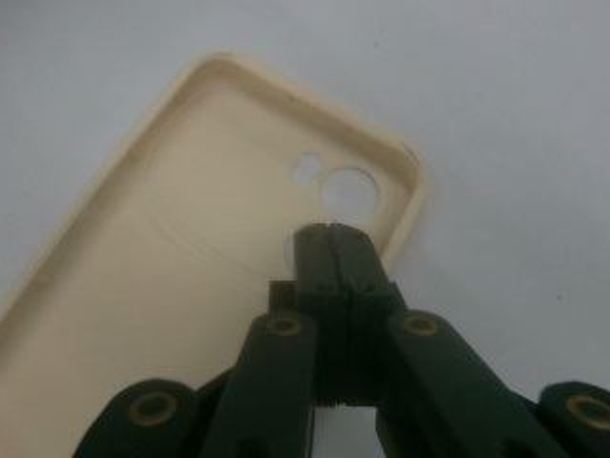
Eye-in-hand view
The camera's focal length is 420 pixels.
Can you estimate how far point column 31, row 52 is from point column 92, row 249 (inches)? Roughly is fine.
approx 3 in

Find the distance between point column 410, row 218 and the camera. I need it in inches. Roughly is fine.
Approximately 5 in.

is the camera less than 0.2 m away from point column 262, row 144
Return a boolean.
True

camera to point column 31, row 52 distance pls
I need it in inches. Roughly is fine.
Depth: 5 in.

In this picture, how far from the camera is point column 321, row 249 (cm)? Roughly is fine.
Estimated at 9 cm.

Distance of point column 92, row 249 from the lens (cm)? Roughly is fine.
Close to 12 cm.

